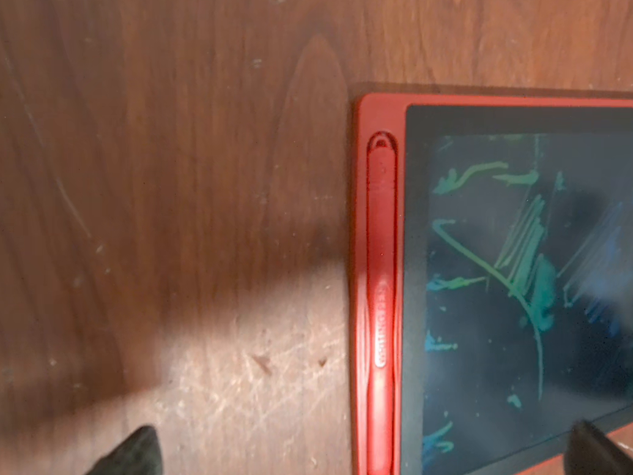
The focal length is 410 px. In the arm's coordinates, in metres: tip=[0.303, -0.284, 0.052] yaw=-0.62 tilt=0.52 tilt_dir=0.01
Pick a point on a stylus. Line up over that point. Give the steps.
Stylus: pixel (380, 320)
Going straight down, the gripper lands at: (320, 357)
Offset right in the picture ≈ 0.019 m
Offset up in the picture ≈ 0.010 m
Picture right, in the arm's axes = (cos(yaw), sin(yaw)) = (cos(-0.62), sin(-0.62)) = (0.814, -0.581)
Picture up, in the arm's axes = (-sin(yaw), cos(yaw)) = (0.581, 0.814)
Move = offset right × picture right + offset up × picture up = 0.019 × (0.814, -0.581) + 0.010 × (0.581, 0.814) = (0.021, -0.003) m
Goal = tip + move = (0.303, -0.284) + (0.021, -0.003) = (0.324, -0.287) m
Distance to move = √(0.021² + (-0.003)²) = 0.021 m
Lined up to begin with (within 0.02 m)? 0.021 ≥ 0.02, so no
